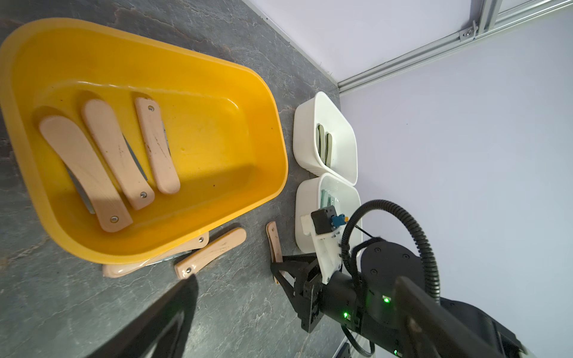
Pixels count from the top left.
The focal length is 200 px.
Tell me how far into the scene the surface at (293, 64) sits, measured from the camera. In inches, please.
Its depth is about 19.1 inches.
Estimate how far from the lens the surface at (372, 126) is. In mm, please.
Somewhere near 717 millimeters.
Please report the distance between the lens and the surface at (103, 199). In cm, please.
17.7 centimeters or so.
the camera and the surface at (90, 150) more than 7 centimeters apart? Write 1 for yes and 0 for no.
1
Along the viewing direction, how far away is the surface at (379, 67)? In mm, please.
683 millimeters, roughly.
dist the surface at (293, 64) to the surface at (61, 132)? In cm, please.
I get 43.8 centimeters.
